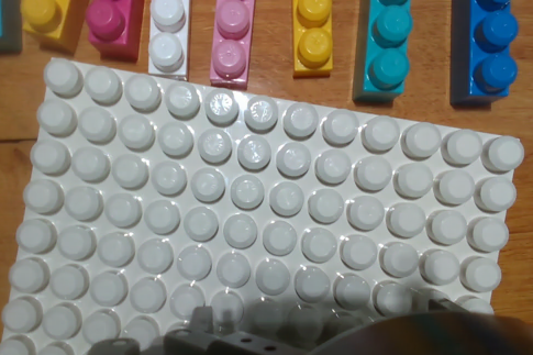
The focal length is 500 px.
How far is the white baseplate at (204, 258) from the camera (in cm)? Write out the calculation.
True size ≈ 37.0 cm
Edge pixels: (21, 226), (490, 308)
Size in pixels = √((490 - 21)² + (308 - 226)²) = 476 px
Distance from the camera = focal length · true size / size in pixels = 500 · 37.0 / 476 = 38.9 cm
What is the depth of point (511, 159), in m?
0.38
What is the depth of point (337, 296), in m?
0.40
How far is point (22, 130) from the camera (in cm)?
42.8
